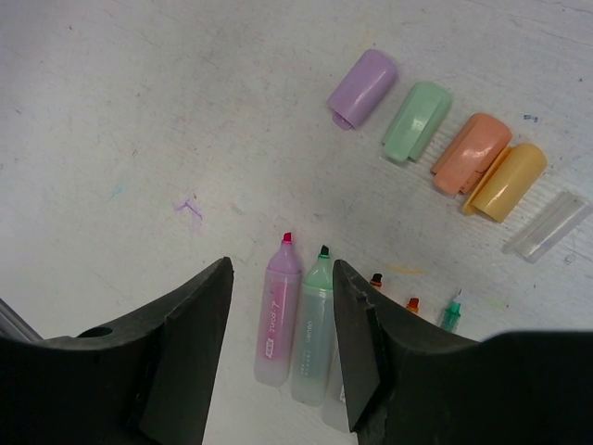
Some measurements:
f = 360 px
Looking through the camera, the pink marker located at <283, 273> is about 23.7 cm away.
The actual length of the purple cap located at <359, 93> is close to 4.7 cm.
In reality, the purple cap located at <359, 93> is 2.5 cm wide.
